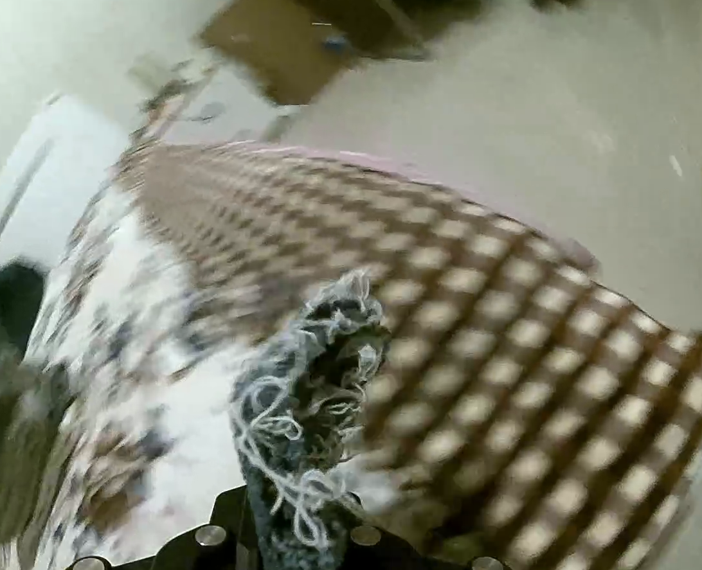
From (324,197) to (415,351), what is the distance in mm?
241

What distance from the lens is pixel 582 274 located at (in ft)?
0.858

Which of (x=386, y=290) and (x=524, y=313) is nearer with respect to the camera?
(x=524, y=313)

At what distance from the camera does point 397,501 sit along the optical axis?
24.3cm

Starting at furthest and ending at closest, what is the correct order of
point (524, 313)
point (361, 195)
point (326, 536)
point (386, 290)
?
point (361, 195) > point (386, 290) > point (524, 313) > point (326, 536)

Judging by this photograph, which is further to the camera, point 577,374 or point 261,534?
point 577,374

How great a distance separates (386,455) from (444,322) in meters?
0.109

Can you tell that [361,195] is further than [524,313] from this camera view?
Yes

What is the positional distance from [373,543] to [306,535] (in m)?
0.015

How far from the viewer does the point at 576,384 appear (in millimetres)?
221

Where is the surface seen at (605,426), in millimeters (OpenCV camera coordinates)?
(164, 77, 198)

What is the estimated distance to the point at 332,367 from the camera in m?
0.098

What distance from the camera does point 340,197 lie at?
1.461 feet

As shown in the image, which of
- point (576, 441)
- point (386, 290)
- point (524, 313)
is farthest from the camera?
point (386, 290)

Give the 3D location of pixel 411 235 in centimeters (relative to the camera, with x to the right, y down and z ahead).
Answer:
(5.6, -4.6, 35.8)

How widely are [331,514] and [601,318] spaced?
0.241 m

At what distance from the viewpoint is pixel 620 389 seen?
202 millimetres

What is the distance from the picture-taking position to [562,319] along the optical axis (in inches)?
9.78

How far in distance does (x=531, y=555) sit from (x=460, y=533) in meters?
0.052

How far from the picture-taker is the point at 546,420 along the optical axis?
0.221 meters

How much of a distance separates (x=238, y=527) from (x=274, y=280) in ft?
1.179

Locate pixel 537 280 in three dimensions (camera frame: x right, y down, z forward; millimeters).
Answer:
(142, -9, 275)

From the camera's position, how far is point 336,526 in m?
0.072
